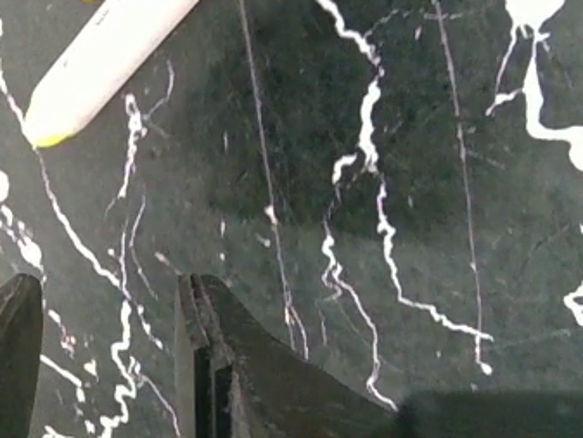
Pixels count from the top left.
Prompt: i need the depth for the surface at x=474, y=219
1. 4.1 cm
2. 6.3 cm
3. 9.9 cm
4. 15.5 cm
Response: 4. 15.5 cm

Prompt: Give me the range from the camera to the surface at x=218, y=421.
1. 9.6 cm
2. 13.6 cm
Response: 1. 9.6 cm

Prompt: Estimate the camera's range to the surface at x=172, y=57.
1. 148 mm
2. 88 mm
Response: 1. 148 mm

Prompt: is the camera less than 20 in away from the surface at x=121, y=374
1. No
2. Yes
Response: 2. Yes

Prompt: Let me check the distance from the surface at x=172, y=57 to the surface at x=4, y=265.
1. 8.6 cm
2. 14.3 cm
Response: 1. 8.6 cm

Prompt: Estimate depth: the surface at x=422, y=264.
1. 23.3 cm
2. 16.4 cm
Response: 2. 16.4 cm

